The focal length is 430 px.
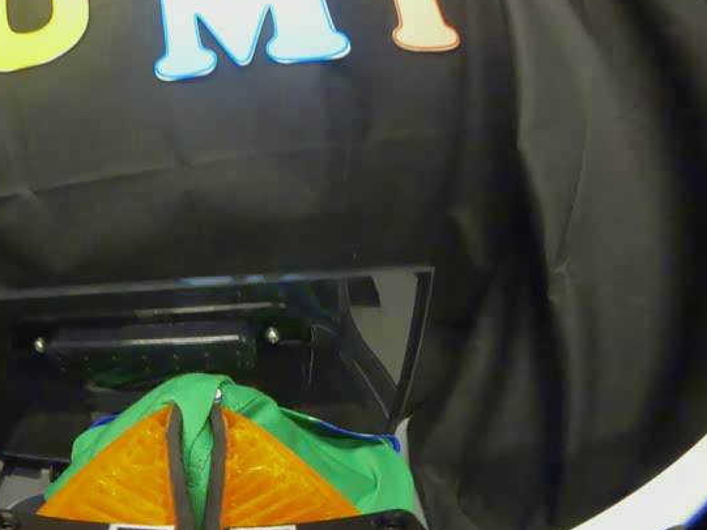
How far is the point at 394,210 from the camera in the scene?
34.33 inches

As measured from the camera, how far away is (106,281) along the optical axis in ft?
2.420

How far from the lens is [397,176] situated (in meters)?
0.846

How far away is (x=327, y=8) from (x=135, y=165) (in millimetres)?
498

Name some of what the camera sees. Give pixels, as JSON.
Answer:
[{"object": "washing machine", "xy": [38, 405]}]

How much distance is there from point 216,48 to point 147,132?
21.8 cm

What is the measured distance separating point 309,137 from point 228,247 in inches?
11.09

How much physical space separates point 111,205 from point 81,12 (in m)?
0.449

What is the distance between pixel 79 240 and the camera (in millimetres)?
689

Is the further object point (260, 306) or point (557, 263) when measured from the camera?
point (557, 263)

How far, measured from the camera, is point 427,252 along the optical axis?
960 millimetres

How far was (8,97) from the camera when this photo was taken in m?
0.541

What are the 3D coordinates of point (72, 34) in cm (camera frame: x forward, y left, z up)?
(55.1, 47.6, 49.8)

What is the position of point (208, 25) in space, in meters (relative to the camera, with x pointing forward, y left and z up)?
(0.619, 0.222, 0.492)

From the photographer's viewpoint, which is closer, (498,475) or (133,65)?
(133,65)

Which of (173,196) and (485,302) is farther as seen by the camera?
(485,302)

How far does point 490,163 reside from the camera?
897 mm

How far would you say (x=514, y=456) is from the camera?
864 mm
